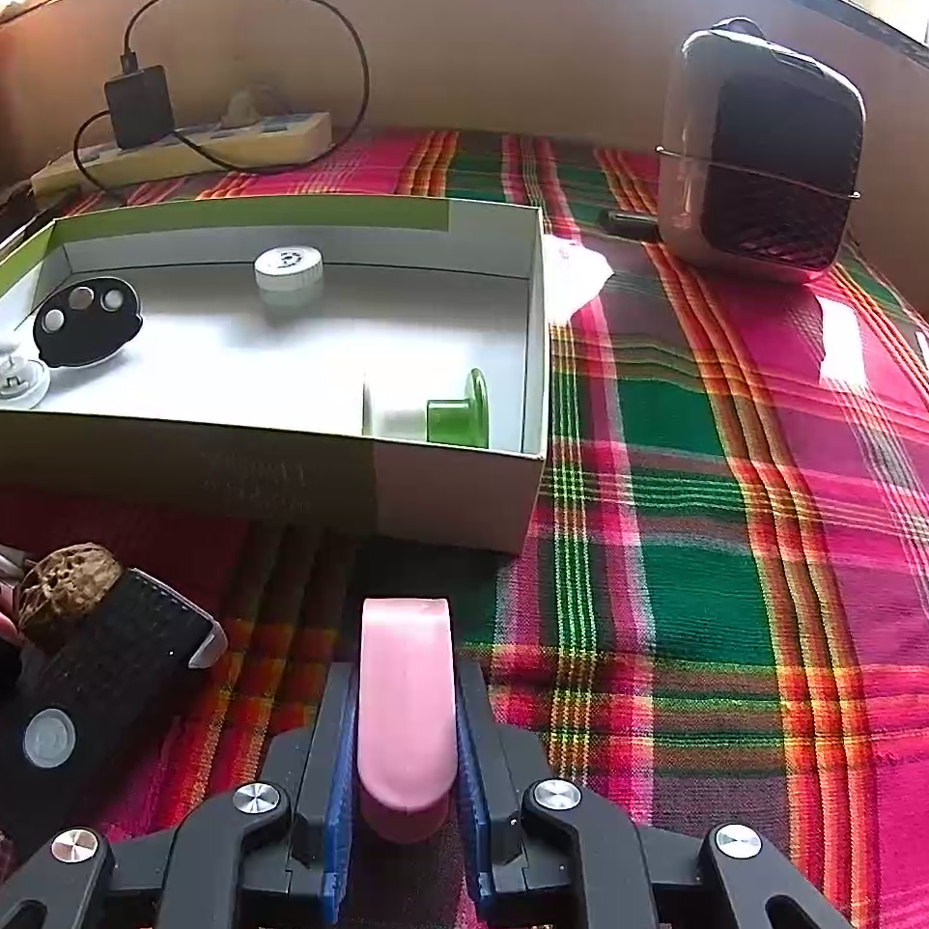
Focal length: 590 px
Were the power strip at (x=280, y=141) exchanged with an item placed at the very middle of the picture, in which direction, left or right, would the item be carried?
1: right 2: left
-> 2
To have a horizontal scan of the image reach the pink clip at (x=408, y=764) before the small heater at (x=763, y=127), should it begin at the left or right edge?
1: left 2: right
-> 1
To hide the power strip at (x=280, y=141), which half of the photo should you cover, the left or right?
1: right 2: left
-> 2
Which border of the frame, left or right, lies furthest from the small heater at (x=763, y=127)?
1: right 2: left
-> 2
